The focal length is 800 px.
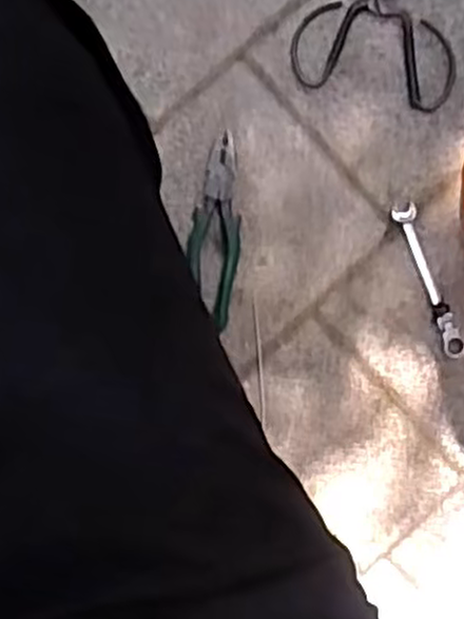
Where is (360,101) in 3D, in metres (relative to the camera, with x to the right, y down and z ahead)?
(0.139, -0.223, 0.870)

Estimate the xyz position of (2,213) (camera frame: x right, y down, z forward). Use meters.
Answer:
(-0.100, -0.041, 0.361)

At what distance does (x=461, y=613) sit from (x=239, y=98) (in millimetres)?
599

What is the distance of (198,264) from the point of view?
852 mm

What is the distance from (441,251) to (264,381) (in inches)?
9.46

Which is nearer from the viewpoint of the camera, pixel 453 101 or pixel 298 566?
pixel 298 566

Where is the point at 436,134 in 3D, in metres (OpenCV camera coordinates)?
(0.223, -0.190, 0.871)

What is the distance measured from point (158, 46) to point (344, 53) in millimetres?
196

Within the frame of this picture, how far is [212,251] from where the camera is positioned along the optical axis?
0.852 metres

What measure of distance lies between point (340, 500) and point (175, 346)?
0.504m

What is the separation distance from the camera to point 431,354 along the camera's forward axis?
0.860 meters

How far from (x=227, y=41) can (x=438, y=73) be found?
22.9 cm

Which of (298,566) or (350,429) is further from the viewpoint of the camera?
(350,429)

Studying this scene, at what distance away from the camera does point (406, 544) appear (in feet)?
2.796

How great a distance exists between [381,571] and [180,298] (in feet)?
1.797

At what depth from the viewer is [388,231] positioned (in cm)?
86.6

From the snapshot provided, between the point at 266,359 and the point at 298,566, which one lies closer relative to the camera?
the point at 298,566

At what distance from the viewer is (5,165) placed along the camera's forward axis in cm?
35.7

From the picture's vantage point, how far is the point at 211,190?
852mm

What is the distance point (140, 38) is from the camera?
867 millimetres

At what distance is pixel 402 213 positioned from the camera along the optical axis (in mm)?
866
